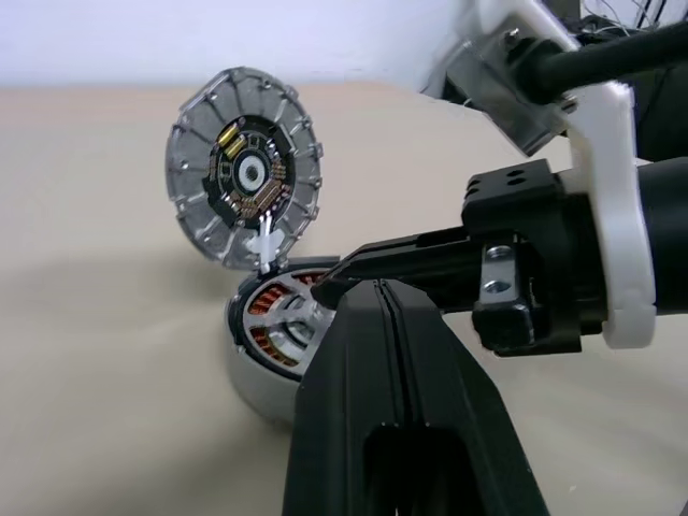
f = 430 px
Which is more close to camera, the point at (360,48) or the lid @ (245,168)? Should be the lid @ (245,168).
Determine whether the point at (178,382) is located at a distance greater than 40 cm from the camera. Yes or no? no
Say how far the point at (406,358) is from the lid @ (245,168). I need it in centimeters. ~15.6 cm
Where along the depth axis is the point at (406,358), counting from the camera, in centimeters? That's 6.7 cm.
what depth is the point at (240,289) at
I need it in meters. 0.201 m or so.
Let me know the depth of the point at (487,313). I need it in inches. The depth is 4.2 in.
